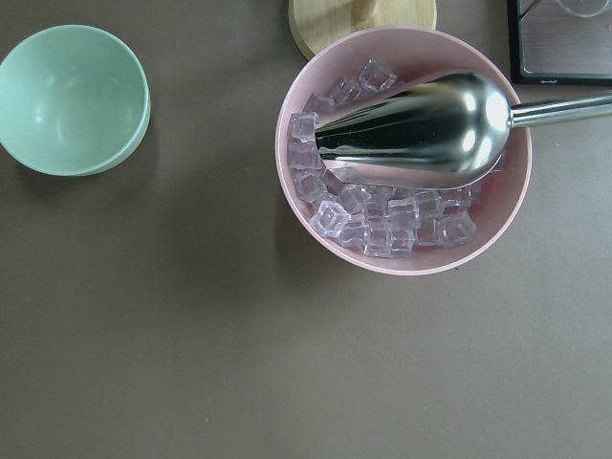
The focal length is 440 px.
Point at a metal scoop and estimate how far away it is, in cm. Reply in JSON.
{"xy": [436, 133], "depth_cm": 32.7}
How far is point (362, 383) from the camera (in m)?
0.41
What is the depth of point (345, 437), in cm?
40.3
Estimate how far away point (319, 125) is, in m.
0.36
